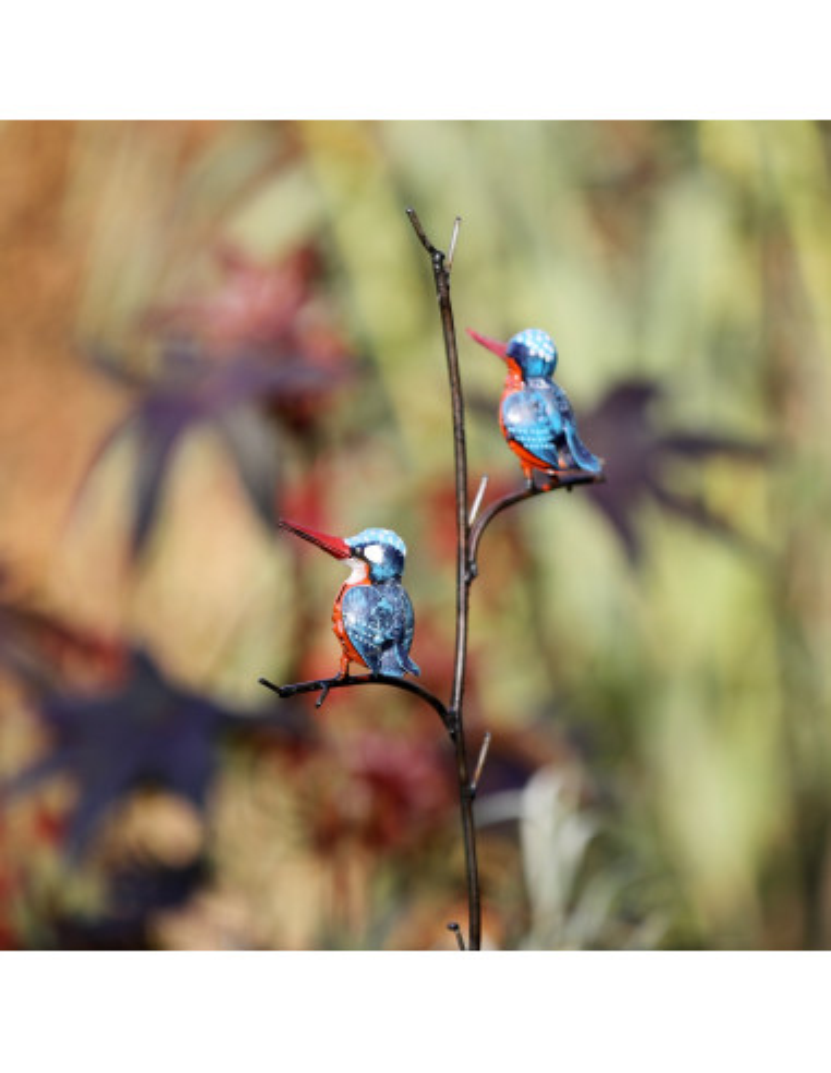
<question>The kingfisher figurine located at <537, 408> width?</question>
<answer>Somewhere near 33 millimeters.</answer>
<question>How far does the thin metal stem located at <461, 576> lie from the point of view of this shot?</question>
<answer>The camera is 852 millimeters from the thin metal stem located at <461, 576>.</answer>
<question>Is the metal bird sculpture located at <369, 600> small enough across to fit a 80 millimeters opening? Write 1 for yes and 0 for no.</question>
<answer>1</answer>
